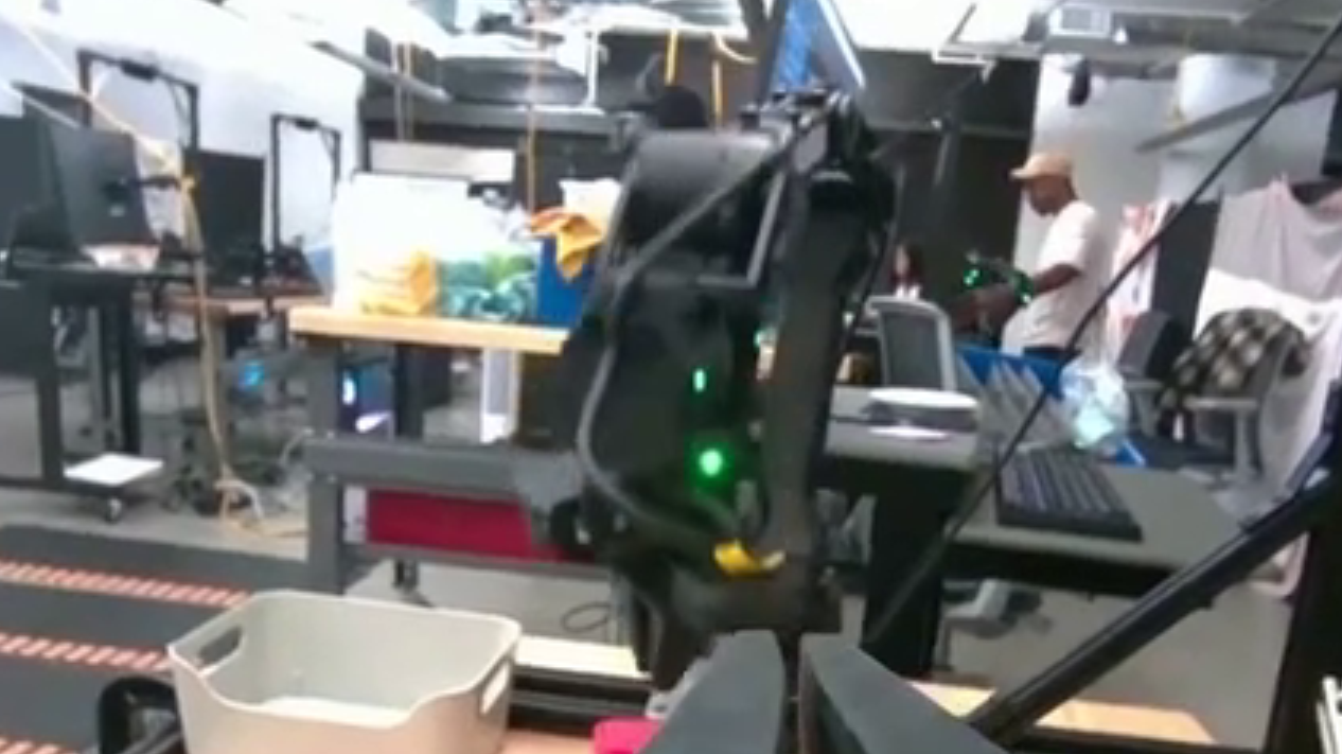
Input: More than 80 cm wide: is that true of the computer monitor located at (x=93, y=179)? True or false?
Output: False.
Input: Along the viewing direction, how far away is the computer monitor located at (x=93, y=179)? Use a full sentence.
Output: From the lens, the computer monitor located at (x=93, y=179) is about 372.8 cm away.
